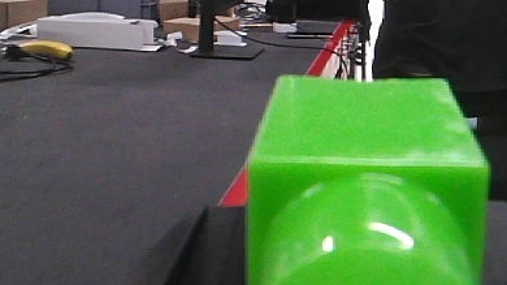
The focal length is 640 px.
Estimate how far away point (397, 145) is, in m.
0.088
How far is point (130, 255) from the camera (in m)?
0.627
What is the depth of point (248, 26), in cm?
222.9
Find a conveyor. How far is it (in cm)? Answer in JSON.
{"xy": [76, 156], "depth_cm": 92.2}
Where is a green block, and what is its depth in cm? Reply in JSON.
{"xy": [368, 156], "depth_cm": 8.5}
